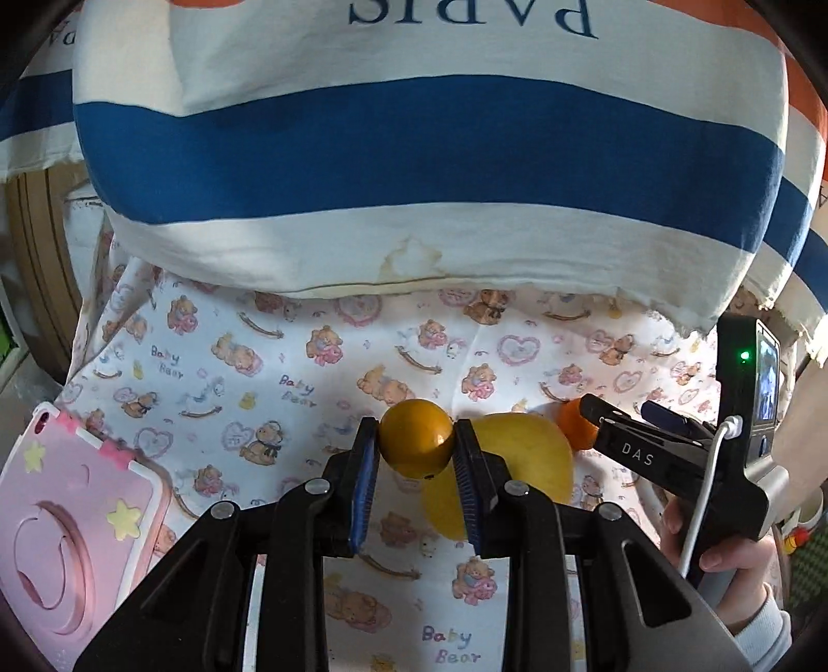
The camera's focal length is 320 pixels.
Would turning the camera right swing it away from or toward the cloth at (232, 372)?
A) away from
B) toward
A
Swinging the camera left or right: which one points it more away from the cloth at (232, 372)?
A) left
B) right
B
